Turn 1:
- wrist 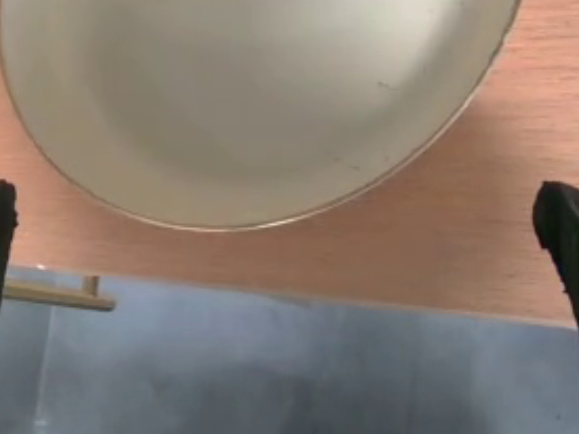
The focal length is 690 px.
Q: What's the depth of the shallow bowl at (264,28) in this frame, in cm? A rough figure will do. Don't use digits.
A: Twenty-two centimetres.
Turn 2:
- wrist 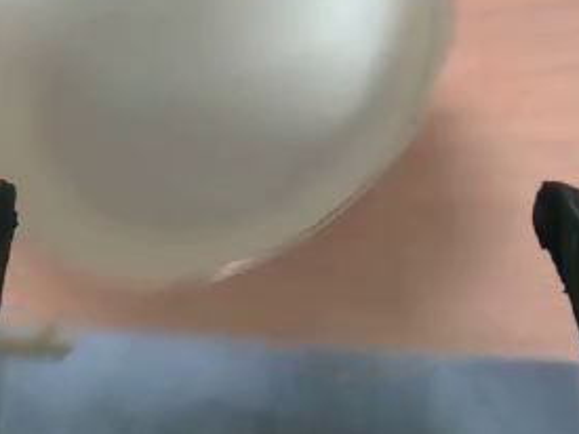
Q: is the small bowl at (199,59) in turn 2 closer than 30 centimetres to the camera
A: Yes.
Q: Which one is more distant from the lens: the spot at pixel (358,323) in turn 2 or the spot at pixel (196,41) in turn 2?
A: The spot at pixel (196,41) in turn 2.
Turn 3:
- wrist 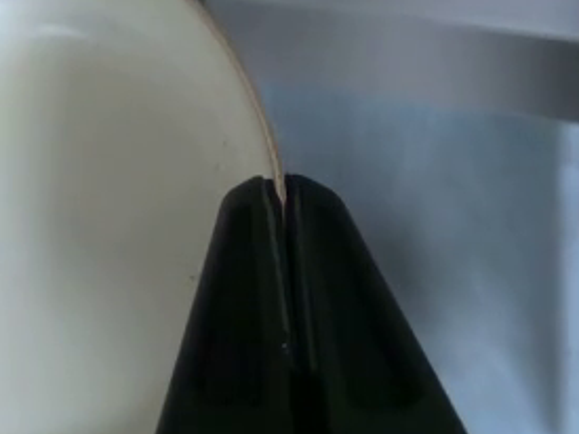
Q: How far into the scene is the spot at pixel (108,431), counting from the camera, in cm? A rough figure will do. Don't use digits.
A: Nineteen centimetres.
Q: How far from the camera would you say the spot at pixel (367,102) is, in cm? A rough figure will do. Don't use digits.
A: Ninety centimetres.
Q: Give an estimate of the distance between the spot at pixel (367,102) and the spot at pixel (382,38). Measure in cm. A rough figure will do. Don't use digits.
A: Fifteen centimetres.
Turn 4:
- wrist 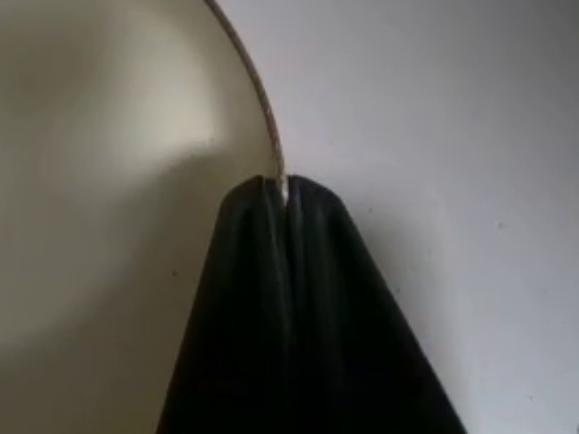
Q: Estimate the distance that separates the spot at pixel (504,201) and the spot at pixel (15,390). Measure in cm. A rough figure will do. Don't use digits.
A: Thirteen centimetres.
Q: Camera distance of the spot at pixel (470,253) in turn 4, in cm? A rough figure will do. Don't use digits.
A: Eighteen centimetres.
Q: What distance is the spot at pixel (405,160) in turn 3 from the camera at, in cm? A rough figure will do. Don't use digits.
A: Ninety centimetres.
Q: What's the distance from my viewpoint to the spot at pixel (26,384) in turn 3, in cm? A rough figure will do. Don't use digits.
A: Nineteen centimetres.
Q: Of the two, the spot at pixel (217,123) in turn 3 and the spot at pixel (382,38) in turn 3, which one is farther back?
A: The spot at pixel (382,38) in turn 3.
